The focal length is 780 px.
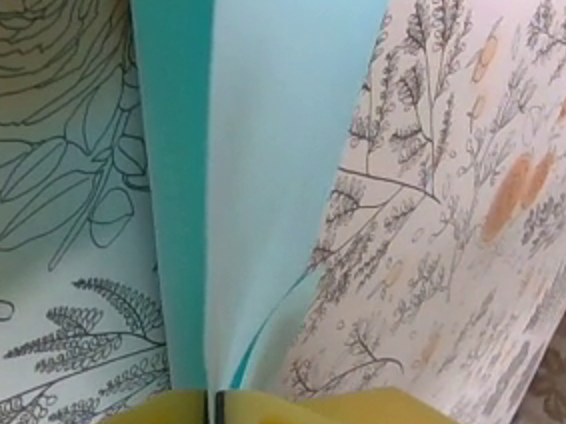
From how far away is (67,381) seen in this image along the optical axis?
0.405ft

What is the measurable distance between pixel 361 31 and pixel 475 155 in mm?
121

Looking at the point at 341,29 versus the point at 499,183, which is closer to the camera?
the point at 341,29

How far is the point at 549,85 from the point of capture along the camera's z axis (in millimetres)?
290

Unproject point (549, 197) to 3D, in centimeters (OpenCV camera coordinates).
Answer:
(12.5, -0.8, 38.6)

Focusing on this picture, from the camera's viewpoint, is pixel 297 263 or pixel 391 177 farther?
pixel 391 177

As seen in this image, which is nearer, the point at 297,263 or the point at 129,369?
the point at 129,369

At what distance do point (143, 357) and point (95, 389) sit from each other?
0.037 ft

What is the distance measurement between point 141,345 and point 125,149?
0.140 feet

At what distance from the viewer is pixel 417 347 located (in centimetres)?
30.2

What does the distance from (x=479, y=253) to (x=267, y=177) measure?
0.207m

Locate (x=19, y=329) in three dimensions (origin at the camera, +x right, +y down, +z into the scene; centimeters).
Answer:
(-3.7, 1.6, 10.7)

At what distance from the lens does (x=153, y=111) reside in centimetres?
10.6

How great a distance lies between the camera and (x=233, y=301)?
0.421 feet

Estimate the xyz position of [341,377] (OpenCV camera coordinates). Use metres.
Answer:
(0.017, 0.049, 0.241)

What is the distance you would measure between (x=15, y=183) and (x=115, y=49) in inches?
0.84

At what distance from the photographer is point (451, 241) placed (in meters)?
0.275

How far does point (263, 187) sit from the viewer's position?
128 mm

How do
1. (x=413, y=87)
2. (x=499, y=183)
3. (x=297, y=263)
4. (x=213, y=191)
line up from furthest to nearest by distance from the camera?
(x=499, y=183), (x=413, y=87), (x=297, y=263), (x=213, y=191)

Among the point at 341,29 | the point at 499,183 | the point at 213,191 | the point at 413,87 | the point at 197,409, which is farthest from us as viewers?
the point at 499,183

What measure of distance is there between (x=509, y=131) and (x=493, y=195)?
3.0 cm

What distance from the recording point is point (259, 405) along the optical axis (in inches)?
3.41

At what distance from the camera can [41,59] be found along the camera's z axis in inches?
3.47
